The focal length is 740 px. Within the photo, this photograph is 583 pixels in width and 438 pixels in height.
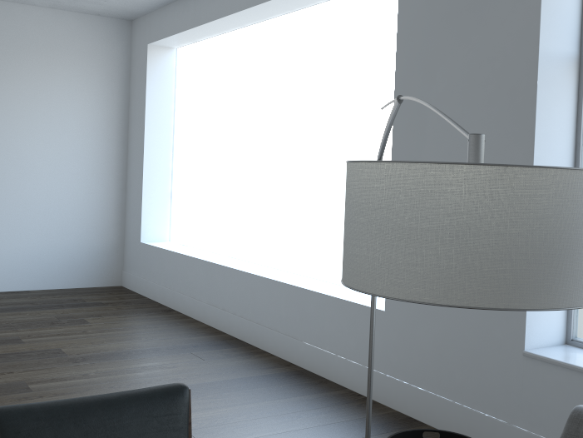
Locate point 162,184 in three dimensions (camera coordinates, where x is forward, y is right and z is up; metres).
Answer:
(8.75, -1.51, 0.41)

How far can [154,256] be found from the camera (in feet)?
27.2

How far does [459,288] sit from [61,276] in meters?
8.34

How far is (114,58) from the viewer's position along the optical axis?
29.3 feet

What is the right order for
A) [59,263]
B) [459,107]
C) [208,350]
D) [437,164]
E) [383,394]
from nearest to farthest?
1. [437,164]
2. [459,107]
3. [383,394]
4. [208,350]
5. [59,263]

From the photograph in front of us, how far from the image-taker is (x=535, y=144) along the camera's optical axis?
12.1 ft

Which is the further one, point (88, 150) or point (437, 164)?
point (88, 150)

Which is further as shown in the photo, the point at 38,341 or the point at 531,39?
the point at 38,341

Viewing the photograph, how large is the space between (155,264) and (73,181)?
1.52 meters

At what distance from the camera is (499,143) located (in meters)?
3.89

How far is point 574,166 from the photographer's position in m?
3.85

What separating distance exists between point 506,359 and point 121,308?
483cm

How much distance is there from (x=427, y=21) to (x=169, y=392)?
2.83 meters

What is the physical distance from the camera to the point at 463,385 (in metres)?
4.12

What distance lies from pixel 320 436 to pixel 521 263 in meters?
3.32

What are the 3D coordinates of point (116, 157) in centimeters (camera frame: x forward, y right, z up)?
(904, -210, 74)

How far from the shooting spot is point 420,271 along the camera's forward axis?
3.42 ft

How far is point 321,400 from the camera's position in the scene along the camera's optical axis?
15.7ft

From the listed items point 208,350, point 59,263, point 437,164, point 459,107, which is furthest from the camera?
point 59,263

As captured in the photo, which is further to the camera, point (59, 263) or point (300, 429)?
point (59, 263)

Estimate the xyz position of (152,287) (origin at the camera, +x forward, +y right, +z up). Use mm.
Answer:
(8280, -1527, -754)

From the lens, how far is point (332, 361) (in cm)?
523

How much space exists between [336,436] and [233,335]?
2.56m
